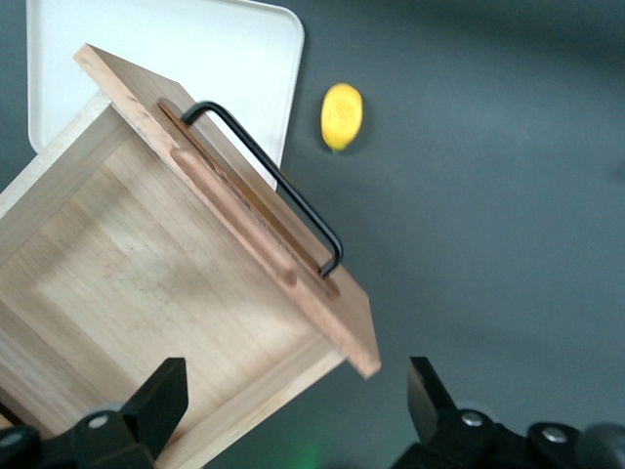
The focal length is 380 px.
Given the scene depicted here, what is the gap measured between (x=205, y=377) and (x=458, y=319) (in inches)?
15.71

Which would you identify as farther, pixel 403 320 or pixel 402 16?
pixel 403 320

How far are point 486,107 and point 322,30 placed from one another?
24.7cm

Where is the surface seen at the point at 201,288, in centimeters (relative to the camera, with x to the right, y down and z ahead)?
(-11.0, 5.1, 35.7)

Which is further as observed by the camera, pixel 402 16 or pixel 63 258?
pixel 402 16

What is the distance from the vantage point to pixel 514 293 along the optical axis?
576mm

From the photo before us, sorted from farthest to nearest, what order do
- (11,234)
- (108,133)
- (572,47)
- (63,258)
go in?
(572,47)
(63,258)
(11,234)
(108,133)

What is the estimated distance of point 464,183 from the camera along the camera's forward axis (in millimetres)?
541

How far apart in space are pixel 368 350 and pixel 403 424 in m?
0.455

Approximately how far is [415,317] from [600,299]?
0.279m

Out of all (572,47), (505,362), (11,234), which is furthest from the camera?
(505,362)

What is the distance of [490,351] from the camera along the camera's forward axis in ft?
1.979

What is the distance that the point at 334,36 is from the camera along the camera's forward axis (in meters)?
0.505

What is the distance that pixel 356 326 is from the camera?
0.299 m

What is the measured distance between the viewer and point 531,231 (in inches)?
21.67

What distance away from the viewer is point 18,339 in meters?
0.360

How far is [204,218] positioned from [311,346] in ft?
0.498

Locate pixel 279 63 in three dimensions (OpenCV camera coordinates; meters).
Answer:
(-0.051, -0.235, 0.516)

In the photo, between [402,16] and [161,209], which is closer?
[161,209]

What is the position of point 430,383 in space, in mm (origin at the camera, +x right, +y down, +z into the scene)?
(35, 46, 117)

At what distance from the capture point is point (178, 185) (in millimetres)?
329

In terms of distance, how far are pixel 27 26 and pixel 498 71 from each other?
0.656 metres

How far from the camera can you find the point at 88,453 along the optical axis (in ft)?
0.266
